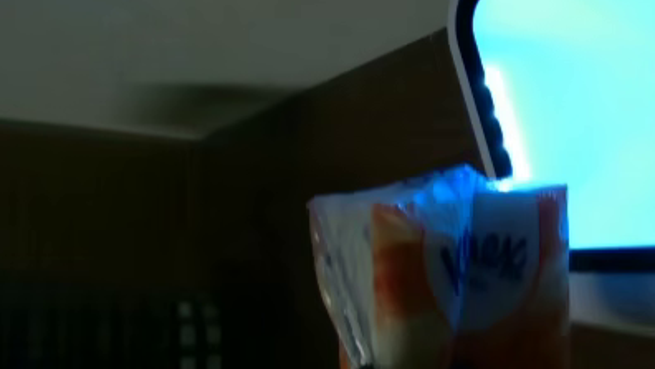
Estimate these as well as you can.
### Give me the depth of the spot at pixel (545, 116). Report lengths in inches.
5.0 inches

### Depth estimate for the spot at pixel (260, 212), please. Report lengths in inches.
21.8 inches

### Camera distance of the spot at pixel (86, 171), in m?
0.784 metres

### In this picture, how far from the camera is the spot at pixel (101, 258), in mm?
778 millimetres

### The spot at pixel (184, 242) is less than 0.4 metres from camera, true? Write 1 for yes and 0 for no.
0

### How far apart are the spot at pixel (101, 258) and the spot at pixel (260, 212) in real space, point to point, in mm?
337 millimetres

